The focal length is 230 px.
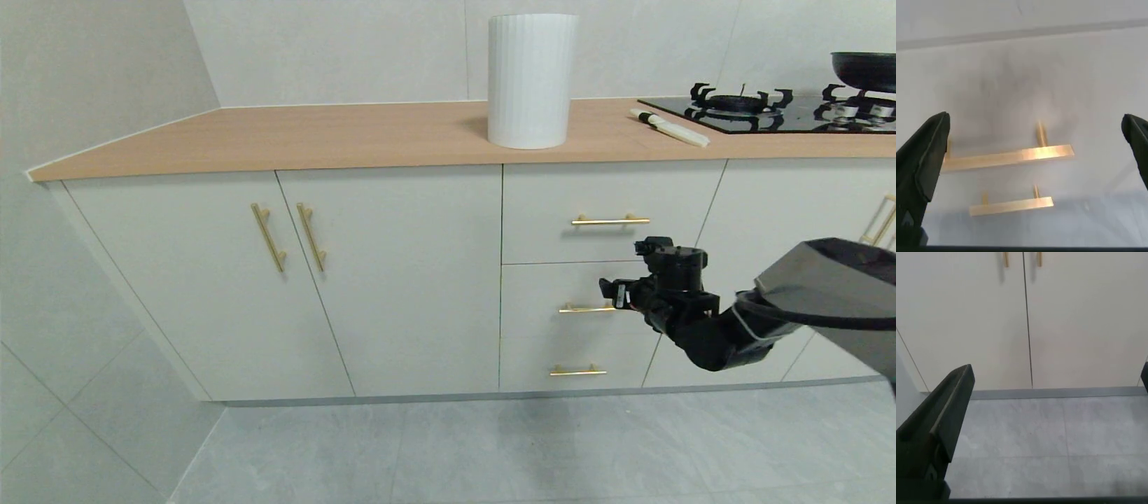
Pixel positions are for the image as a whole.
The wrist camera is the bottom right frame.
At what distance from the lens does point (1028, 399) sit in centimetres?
109.7

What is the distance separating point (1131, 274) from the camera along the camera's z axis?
1.919 ft

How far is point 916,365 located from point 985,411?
0.35 meters

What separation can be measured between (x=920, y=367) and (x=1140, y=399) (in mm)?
932

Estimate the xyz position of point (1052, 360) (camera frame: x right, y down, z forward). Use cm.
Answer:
(11.1, -6.6, 82.6)

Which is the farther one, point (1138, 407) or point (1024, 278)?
point (1138, 407)

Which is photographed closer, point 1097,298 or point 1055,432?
point 1097,298

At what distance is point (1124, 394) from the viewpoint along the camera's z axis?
1025 millimetres

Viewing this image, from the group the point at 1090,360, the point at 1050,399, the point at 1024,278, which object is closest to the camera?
the point at 1024,278

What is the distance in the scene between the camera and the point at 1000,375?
90.0 centimetres

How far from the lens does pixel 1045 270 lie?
59.7 centimetres

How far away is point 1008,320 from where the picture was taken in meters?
0.72

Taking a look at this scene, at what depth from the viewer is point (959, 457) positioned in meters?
0.90

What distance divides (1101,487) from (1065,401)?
41.0cm

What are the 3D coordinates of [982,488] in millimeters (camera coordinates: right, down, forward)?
(-135, 380, 797)

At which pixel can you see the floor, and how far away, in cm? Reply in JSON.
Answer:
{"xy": [1050, 441], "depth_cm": 89.8}

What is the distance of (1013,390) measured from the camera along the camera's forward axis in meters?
1.06

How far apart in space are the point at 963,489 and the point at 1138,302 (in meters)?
0.83
